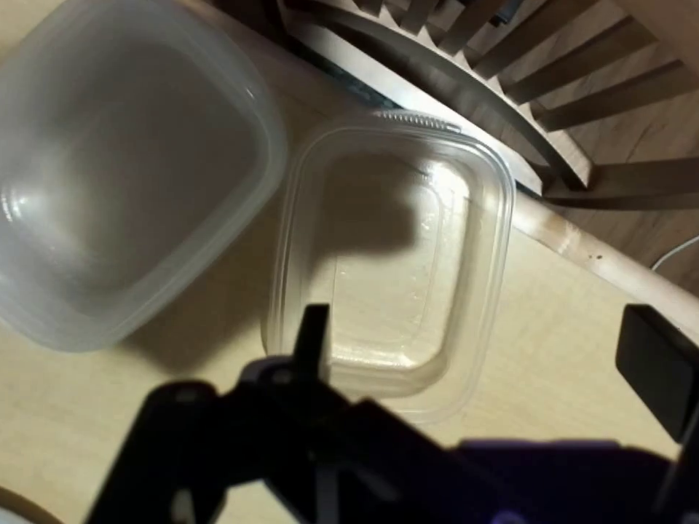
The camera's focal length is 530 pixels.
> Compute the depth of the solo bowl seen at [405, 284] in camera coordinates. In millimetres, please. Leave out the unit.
412
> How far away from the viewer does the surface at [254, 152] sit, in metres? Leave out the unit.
0.369
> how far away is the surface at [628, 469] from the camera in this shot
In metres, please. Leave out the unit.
0.088
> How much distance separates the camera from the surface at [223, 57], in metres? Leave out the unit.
0.320
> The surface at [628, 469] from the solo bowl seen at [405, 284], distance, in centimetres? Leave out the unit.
32.5
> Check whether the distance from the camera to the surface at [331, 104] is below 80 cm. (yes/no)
Yes
